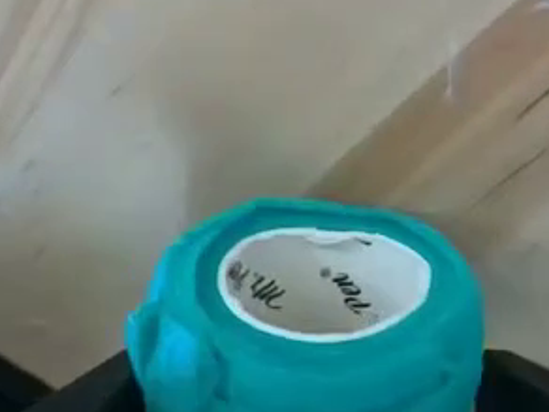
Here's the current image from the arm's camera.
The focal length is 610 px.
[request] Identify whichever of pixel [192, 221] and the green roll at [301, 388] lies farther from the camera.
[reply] Pixel [192, 221]
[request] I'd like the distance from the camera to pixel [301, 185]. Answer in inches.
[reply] Roughly 4.3 in
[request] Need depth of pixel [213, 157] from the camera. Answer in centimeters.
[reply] Roughly 10.7 cm
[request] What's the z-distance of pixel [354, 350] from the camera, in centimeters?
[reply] Roughly 7.5 cm
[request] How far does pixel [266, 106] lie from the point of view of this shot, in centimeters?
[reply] Roughly 10.1 cm
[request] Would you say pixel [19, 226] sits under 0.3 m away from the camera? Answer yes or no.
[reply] Yes
